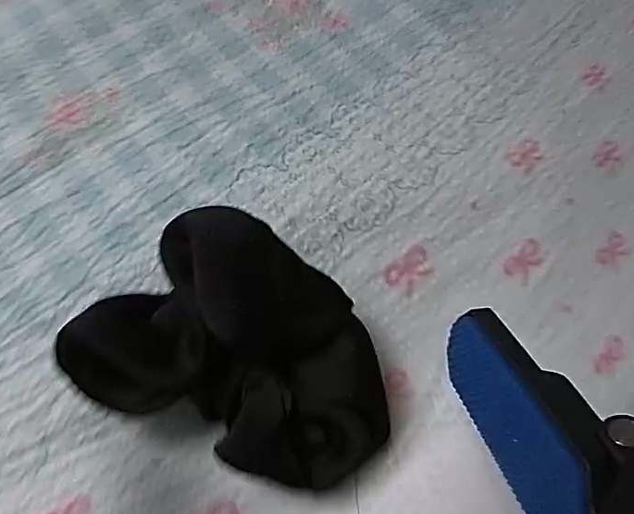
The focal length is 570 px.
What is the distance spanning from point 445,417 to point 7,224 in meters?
0.139

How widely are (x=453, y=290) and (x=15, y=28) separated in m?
0.171

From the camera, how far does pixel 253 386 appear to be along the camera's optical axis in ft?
0.422

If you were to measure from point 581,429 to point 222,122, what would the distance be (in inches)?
5.36

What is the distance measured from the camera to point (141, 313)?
0.410 feet

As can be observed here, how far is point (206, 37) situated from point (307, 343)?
0.112 meters

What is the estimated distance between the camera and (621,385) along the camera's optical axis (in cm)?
16.9

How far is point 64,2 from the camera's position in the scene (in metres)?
0.174

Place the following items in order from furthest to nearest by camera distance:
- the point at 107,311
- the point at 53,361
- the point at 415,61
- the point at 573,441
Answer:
the point at 415,61, the point at 53,361, the point at 107,311, the point at 573,441

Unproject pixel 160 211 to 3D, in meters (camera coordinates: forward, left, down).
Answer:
(0.160, 0.045, -0.013)

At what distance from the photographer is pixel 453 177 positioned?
18.0 cm

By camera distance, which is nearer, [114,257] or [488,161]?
[114,257]

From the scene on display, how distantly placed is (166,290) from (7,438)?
0.062 meters

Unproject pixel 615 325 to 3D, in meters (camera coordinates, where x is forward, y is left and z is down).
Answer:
(0.175, -0.102, 0.027)

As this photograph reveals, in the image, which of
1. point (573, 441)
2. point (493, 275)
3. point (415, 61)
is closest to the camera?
point (573, 441)

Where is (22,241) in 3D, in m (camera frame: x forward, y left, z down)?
(0.150, 0.085, -0.002)

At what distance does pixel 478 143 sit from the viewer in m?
0.186

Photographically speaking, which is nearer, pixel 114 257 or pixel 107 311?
pixel 107 311

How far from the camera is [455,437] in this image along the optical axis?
15.6 cm

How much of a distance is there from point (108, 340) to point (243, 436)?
0.038 metres

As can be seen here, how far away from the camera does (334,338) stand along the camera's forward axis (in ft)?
0.443

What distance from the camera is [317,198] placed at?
170 millimetres

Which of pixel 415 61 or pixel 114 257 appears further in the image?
pixel 415 61
